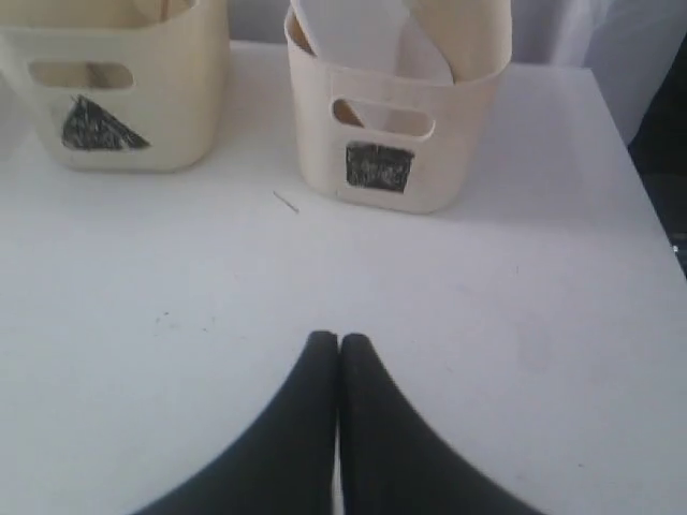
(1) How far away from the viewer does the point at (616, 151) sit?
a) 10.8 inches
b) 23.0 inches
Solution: b)
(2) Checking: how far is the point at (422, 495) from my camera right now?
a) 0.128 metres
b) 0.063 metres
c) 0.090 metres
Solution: b)
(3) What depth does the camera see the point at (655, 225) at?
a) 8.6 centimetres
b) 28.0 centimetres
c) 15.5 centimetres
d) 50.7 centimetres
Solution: d)
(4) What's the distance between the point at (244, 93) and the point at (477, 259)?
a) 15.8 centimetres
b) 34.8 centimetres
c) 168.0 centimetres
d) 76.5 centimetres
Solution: b)
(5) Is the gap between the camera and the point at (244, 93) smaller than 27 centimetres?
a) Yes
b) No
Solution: b)
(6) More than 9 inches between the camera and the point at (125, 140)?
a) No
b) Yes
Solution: b)
